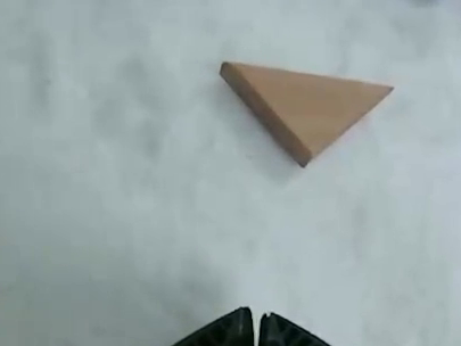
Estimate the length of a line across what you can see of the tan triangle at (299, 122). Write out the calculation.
Actual size: about 2.6 cm
Edges: (294, 159), (307, 72)
Apparent size = sqrt((307 - 294)^2 + (159 - 72)^2) = 88 px
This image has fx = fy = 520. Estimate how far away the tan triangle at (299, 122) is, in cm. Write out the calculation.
Depth = focal length * actual size / apparent size = 520 * 2.6 / 88 = 15.4 cm
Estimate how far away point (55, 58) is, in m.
0.14
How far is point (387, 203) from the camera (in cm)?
16.2
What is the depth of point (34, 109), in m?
0.14
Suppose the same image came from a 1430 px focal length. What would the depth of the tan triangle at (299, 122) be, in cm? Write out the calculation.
Depth = focal length * actual size / apparent size = 1430 * 2.6 / 88 = 42.2 cm
